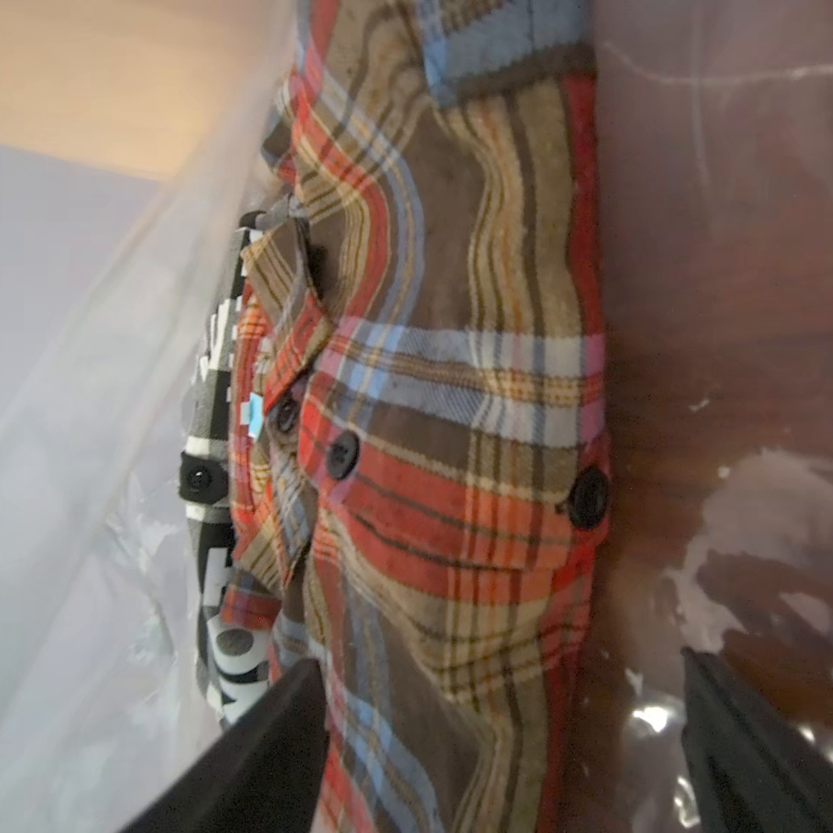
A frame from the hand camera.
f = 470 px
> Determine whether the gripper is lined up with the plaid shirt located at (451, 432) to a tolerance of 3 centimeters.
no
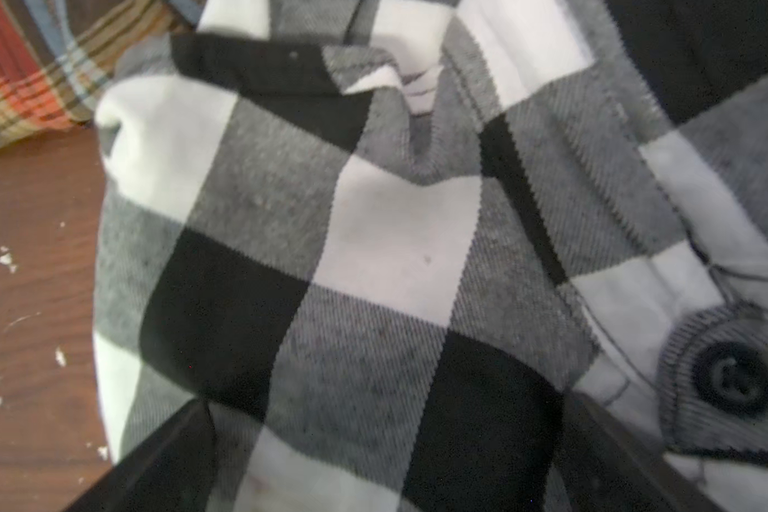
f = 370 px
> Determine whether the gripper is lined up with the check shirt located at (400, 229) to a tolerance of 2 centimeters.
no
